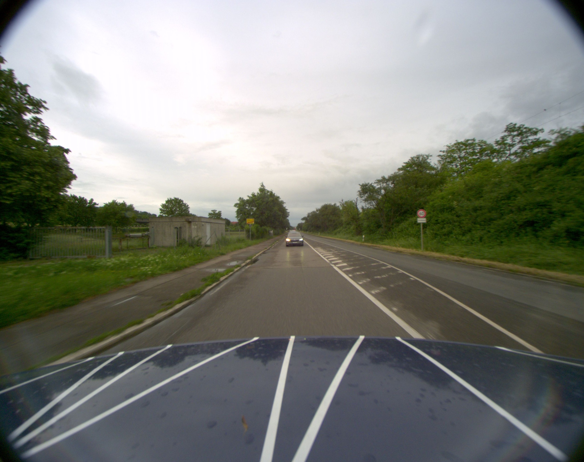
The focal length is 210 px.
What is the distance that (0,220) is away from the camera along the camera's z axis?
10.7m

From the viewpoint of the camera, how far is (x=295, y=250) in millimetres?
16019

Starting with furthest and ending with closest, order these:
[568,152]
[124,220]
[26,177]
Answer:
[124,220] > [568,152] > [26,177]

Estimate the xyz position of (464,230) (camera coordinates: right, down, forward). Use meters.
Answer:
(12.10, -0.18, 14.48)

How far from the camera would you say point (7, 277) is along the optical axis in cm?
640

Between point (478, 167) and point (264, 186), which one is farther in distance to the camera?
point (264, 186)

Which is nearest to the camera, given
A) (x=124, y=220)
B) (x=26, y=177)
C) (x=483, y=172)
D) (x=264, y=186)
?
(x=26, y=177)

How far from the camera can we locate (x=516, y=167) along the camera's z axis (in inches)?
569

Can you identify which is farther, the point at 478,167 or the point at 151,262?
the point at 478,167

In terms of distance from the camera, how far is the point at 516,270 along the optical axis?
7450 millimetres

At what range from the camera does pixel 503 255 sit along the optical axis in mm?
9767

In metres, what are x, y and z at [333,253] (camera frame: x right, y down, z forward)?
(2.66, 1.32, 13.45)

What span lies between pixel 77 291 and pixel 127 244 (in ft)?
50.9

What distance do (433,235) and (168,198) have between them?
86250 mm

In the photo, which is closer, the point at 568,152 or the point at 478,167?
the point at 568,152

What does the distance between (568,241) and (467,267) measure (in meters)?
5.10

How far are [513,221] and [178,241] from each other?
89.8 ft

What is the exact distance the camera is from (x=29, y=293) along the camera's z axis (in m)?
4.56

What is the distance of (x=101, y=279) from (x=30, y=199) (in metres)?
10.6

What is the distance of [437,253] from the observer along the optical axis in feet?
40.0

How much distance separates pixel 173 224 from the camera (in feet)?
69.9

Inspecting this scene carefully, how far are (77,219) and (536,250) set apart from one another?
8254cm

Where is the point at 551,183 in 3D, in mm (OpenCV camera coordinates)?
(14151, -2713, 11232)
